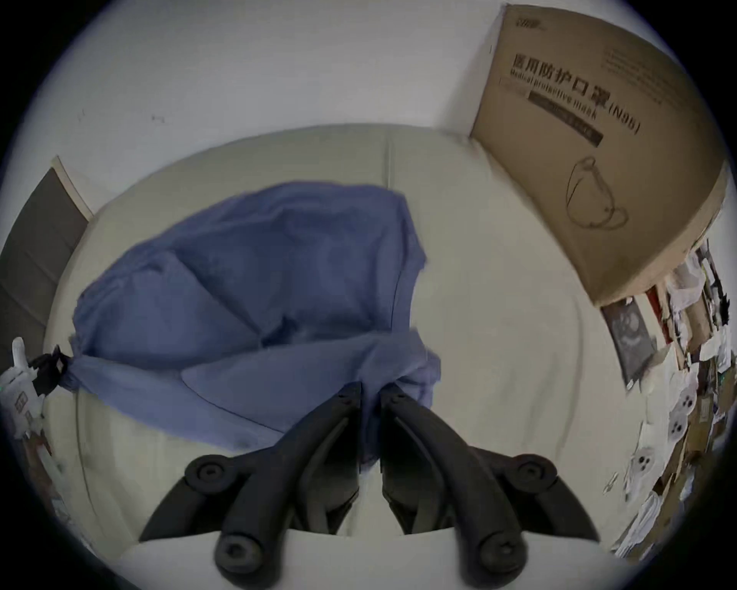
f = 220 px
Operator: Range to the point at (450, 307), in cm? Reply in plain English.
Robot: The point at (450, 307) has a depth from the camera of 21.5 cm.
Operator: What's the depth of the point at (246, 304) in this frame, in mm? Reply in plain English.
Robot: The distance between the lens and the point at (246, 304) is 192 mm.
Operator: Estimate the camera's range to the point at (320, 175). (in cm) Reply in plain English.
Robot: The point at (320, 175) lies at roughly 31.6 cm from the camera.
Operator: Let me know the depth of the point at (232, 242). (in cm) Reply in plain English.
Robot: The point at (232, 242) lies at roughly 21.9 cm from the camera.
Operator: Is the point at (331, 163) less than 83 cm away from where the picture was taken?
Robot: yes
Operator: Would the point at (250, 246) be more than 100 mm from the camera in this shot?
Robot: yes
